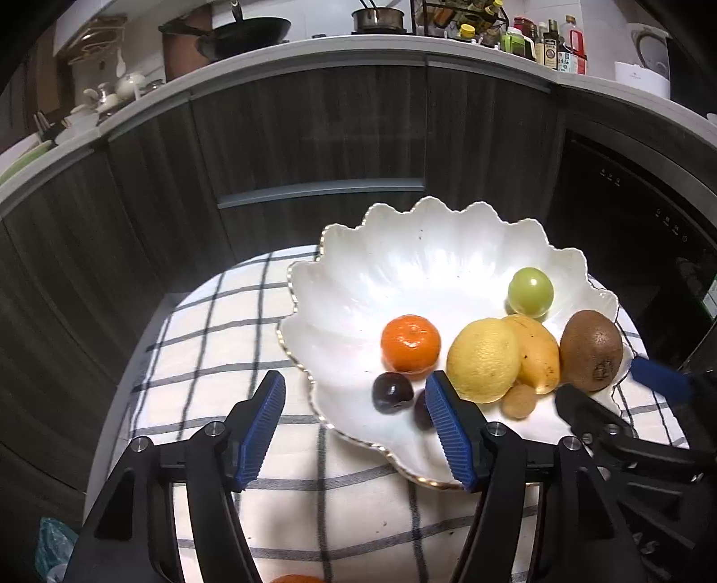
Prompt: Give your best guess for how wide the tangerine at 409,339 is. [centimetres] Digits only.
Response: 4.4

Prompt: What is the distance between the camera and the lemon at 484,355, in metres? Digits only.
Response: 0.156

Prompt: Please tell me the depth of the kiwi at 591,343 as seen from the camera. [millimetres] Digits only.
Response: 131

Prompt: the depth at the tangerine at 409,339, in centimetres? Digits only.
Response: 19.0

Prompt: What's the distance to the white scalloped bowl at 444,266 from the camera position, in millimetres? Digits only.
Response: 290

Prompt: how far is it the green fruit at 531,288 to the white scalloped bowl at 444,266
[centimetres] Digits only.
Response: 10.4

